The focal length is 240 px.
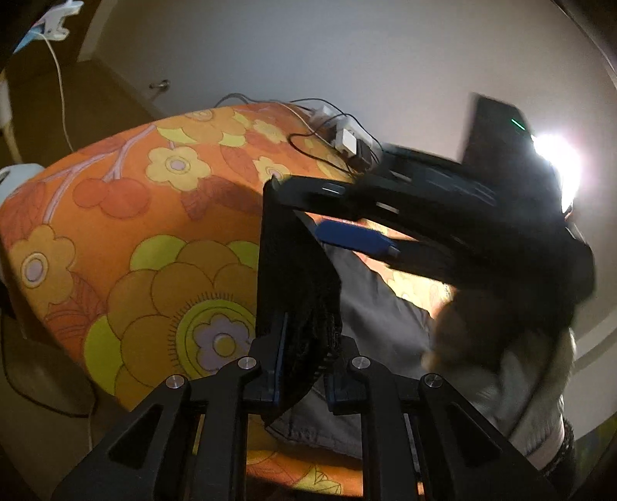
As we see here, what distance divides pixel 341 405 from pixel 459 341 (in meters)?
0.07

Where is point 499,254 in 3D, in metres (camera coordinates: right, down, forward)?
(0.068, -0.001, 0.062)

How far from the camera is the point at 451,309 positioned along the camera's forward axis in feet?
0.33

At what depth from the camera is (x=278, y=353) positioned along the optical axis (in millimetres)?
84

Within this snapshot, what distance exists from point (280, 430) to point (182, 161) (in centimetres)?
23.4

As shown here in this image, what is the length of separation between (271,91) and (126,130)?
0.49 meters

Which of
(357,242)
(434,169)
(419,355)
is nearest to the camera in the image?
(434,169)

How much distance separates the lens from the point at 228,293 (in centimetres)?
15.6

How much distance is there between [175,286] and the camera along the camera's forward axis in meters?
0.13

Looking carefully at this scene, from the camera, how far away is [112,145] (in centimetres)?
14.6

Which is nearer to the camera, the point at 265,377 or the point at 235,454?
the point at 235,454

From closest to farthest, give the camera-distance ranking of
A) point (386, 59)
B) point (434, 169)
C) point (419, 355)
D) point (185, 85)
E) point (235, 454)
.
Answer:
point (235, 454) → point (434, 169) → point (419, 355) → point (386, 59) → point (185, 85)

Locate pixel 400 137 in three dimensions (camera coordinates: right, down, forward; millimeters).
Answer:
(239, -294, 498)

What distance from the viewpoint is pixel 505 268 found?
66 millimetres

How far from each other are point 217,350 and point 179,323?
0.093ft

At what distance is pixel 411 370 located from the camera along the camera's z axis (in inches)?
8.50

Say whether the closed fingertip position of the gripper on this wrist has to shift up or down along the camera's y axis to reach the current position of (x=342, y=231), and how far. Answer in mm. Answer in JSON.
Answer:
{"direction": "up", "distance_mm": 52}

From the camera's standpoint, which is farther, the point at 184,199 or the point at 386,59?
the point at 386,59

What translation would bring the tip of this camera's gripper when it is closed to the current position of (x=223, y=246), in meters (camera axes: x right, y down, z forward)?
(-0.061, -0.043, 0.043)

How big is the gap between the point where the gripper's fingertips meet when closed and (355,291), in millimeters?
118

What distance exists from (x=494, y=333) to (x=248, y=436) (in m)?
0.14

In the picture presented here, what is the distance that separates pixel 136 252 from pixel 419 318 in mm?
326

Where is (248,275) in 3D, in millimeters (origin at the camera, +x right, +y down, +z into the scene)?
(-41, 14, 174)

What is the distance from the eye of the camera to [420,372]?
0.22 meters

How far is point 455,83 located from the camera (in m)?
0.36

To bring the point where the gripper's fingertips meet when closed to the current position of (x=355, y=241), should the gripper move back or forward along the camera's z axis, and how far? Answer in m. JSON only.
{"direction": "forward", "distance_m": 0.024}

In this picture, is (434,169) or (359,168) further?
(359,168)
